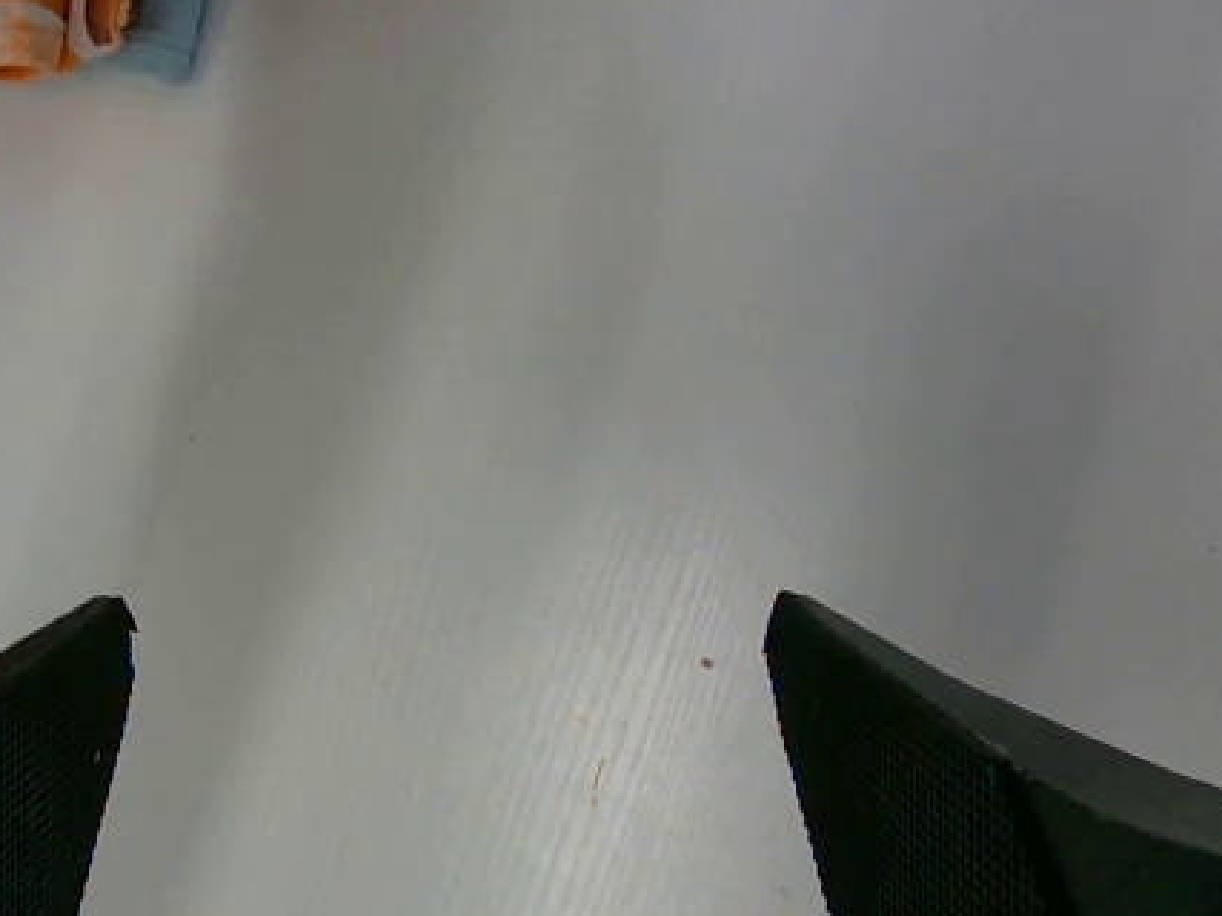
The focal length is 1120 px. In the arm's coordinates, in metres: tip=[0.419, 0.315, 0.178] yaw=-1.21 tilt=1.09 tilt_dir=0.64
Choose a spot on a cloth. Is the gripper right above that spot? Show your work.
Cloth: pixel (167, 27)
Going straight down, the gripper lands at: (739, 633)
Gap right in the image ≈ -0.187 m
Gap up in the image ≈ 0.213 m
Image right, in the arm's axes = (cos(yaw), sin(yaw)) = (cos(-1.21), sin(-1.21)) = (0.353, -0.936)
Image up, in the arm's axes = (-sin(yaw), cos(yaw)) = (0.936, 0.353)
Move = gap right × image right + gap up × image up = -0.187 × (0.353, -0.936) + 0.213 × (0.936, 0.353) = (0.133, 0.250) m
New position = tip + move = (0.419, 0.315) + (0.133, 0.250) = (0.552, 0.565) m
Length of the move = √(0.133² + 0.250²) = 0.283 m
Lined up (within 0.02 m)? 0.283 ≥ 0.02, so no
